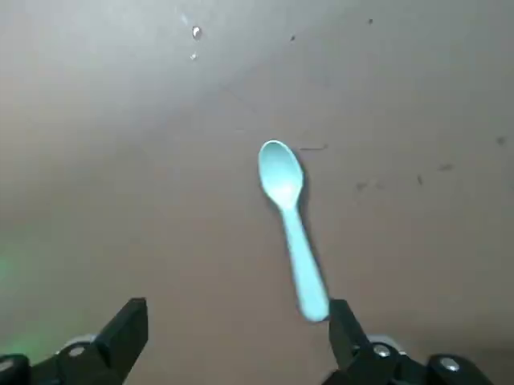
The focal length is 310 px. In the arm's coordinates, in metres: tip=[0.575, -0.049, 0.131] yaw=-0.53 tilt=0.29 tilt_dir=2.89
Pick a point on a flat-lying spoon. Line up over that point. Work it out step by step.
Flat-lying spoon: pixel (291, 225)
Going straight down, the gripper lands at: (288, 228)
Offset right in the picture ~ 0.002 m
Offset up in the picture ~ 0.003 m
Picture right, in the arm's axes = (cos(yaw), sin(yaw)) = (cos(-0.53), sin(-0.53)) = (0.863, -0.506)
Picture up, in the arm's axes = (-sin(yaw), cos(yaw)) = (0.506, 0.863)
Move = offset right * picture right + offset up * picture up = 0.002 * (0.863, -0.506) + 0.003 * (0.506, 0.863) = (0.003, 0.002) m
Target = tip + move = (0.575, -0.049) + (0.003, 0.002) = (0.578, -0.047) m
Length of the move = sqrt(0.003**2 + 0.002**2) = 0.004 m
Lined up to begin with (within 0.02 m)? 0.004 < 0.02, so yes
